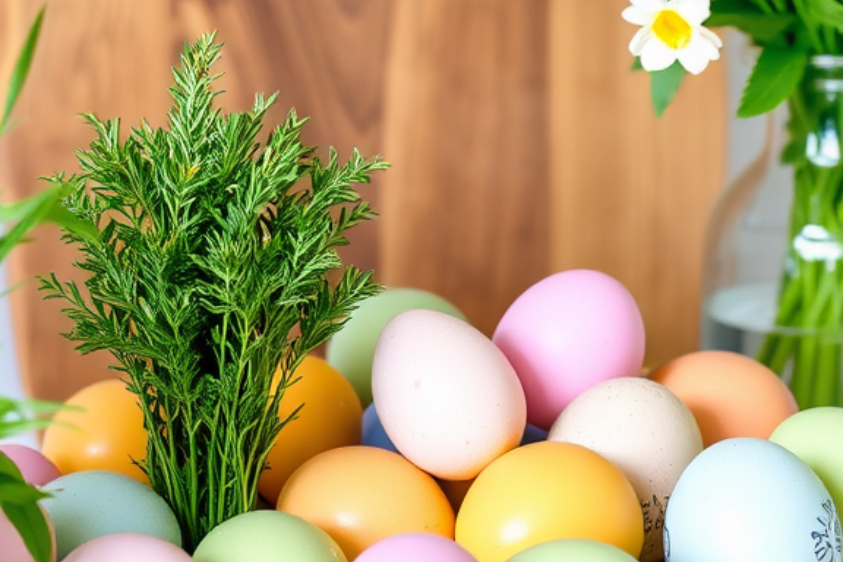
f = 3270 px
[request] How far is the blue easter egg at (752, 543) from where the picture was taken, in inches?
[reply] Close to 37.5 inches.
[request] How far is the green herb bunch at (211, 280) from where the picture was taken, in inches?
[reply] Close to 38.1 inches.
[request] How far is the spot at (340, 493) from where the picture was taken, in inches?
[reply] Close to 38.8 inches.
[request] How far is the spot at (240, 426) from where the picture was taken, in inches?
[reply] Close to 38.8 inches.
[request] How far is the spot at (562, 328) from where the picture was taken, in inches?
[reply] Close to 42.0 inches.
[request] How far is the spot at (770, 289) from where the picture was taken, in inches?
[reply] Close to 49.0 inches.
